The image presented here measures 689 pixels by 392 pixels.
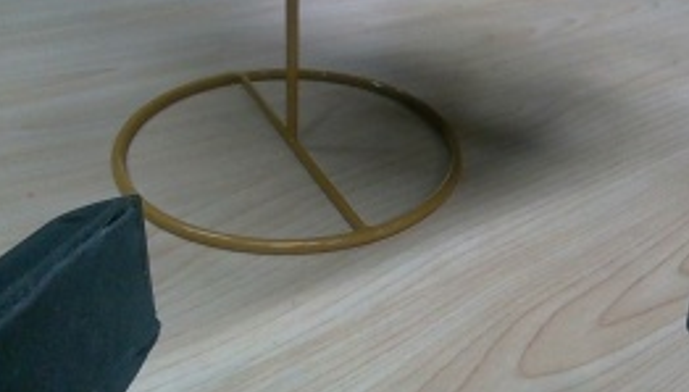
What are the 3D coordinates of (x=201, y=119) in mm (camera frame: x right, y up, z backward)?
(-73, 39, -295)

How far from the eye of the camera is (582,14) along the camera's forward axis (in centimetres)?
47.4

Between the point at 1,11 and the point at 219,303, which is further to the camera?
the point at 1,11

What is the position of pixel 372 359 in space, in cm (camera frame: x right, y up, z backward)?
(0.9, -5.1, -17.6)

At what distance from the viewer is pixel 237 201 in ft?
0.782

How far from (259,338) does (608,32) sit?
391 millimetres

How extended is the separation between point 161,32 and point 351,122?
17.3 centimetres

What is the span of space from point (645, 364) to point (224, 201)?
166 mm

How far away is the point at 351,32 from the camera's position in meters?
0.411

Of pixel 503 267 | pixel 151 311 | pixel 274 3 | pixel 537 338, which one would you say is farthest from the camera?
pixel 274 3

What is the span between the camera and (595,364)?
177 mm

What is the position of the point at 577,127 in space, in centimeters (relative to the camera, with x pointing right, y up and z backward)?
(12.8, 3.7, -30.7)

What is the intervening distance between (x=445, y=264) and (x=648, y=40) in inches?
12.90

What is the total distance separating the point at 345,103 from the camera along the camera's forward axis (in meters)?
0.318

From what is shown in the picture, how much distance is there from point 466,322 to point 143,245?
0.131 m

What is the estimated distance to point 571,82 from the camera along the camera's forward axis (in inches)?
14.10

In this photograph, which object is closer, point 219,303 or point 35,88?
point 219,303

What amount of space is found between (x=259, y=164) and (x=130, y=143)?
63 mm

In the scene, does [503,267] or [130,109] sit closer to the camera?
[503,267]

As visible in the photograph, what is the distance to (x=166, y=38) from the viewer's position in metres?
0.385

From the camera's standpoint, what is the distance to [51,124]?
11.21 inches

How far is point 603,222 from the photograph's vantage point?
23.8 cm

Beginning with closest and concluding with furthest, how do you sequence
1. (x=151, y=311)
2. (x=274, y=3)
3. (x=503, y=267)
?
(x=151, y=311) → (x=503, y=267) → (x=274, y=3)
